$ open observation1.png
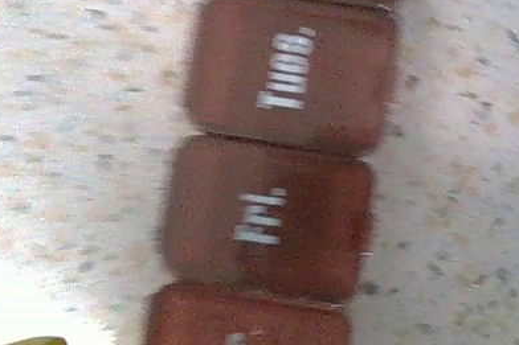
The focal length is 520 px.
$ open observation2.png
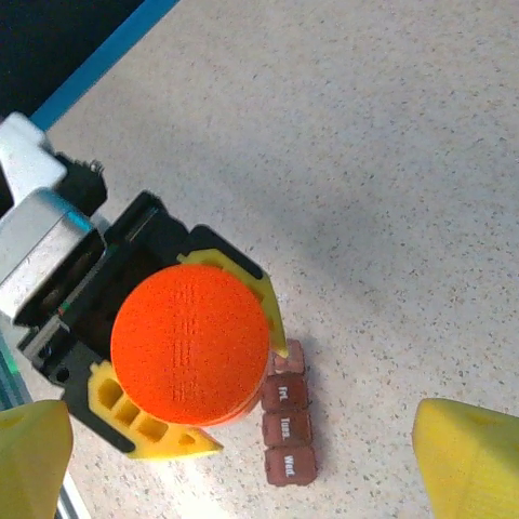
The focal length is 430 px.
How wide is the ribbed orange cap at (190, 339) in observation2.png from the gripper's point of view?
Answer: ~0.048 m
